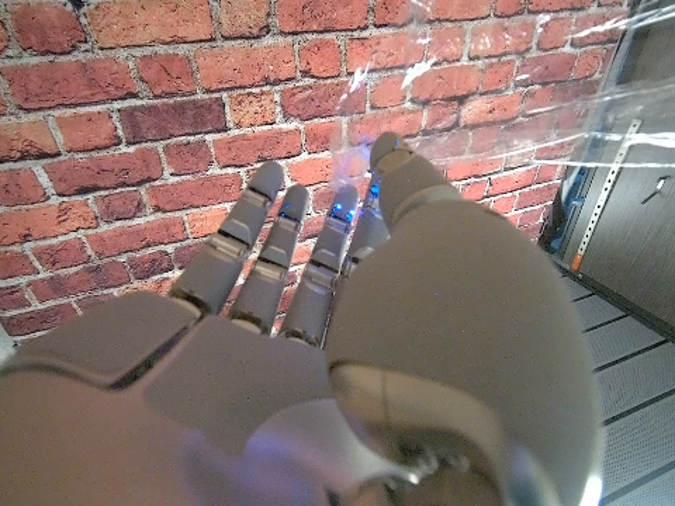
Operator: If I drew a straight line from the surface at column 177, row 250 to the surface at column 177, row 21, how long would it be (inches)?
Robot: Around 15.8 in, point to point.
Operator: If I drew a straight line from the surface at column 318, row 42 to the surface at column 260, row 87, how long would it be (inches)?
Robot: Around 5.3 in, point to point.
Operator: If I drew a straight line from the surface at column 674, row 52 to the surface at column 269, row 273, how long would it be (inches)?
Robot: Around 90.3 in, point to point.
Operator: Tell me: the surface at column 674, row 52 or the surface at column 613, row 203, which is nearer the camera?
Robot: I'd say the surface at column 674, row 52.
